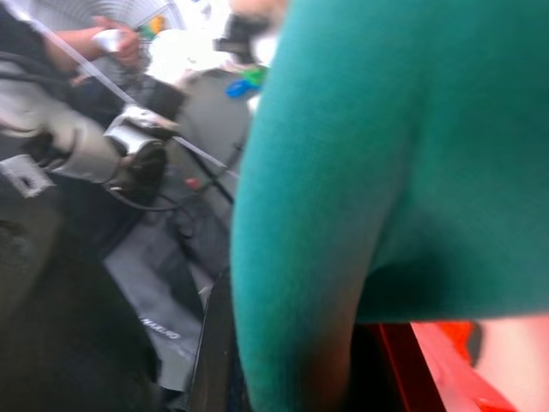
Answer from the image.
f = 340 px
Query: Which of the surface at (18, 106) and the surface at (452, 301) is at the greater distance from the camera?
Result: surface at (18, 106)
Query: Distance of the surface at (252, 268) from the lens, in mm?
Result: 53
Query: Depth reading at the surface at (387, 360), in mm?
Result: 61
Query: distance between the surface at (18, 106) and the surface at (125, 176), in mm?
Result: 132
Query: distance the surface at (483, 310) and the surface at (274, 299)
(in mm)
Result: 40
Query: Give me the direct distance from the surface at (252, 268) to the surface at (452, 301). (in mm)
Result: 38
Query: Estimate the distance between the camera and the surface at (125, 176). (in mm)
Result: 409
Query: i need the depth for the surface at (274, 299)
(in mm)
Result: 53
